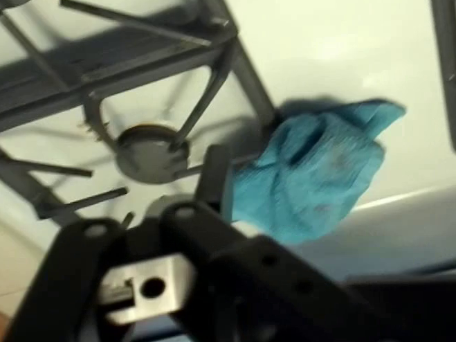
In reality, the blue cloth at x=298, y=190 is 0.091 meters wide.
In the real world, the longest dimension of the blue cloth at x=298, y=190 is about 0.162 meters.
